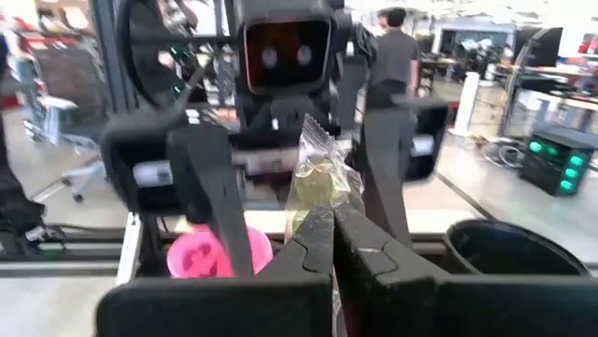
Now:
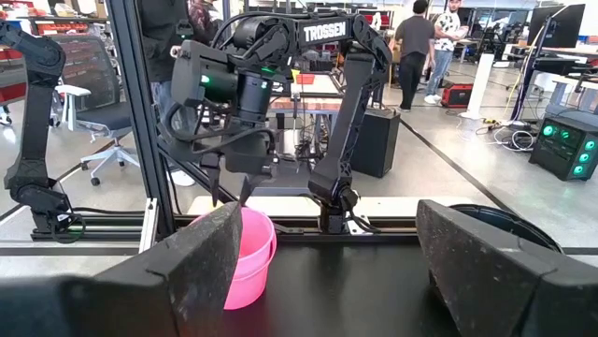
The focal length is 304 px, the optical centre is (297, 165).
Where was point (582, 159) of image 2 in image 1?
[569, 175]
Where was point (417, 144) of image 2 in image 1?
hidden
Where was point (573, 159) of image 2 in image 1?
[560, 175]
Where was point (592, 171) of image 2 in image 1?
[579, 187]
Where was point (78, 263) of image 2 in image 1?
[50, 287]
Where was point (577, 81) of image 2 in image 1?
[560, 99]
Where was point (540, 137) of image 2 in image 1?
[528, 153]
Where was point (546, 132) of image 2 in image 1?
[533, 148]
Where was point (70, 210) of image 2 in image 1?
[42, 227]
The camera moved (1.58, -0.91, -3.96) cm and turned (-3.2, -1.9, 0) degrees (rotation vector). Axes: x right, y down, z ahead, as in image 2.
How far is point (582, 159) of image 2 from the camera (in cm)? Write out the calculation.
Match in image 1: (569, 175)
Lens distortion: small
Corrected for the turn = (569, 175) rotated by (3.2, 1.9, 0) degrees = (588, 158)
Disparity in x = 588 - 582 = 6 px, too small to triangulate
Estimated depth ~ 269.5 cm
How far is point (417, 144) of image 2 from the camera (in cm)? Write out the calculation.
Match in image 1: hidden, so can't triangulate
Estimated depth ~ 358.6 cm
